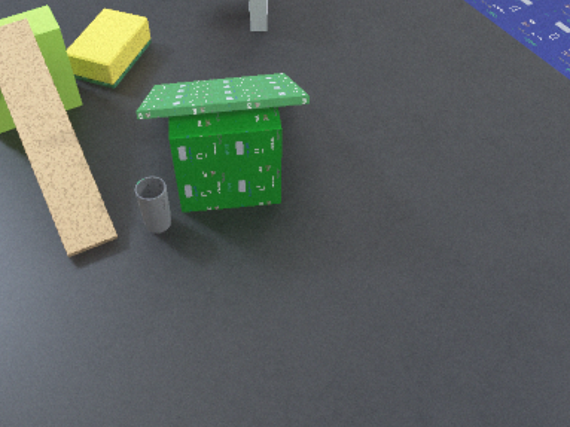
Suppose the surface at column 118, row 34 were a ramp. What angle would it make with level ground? 0°
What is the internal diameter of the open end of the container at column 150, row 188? 2.8 cm
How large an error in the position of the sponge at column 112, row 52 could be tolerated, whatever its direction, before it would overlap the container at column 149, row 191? 21.3 cm
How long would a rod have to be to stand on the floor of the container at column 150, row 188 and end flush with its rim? 5.2 cm
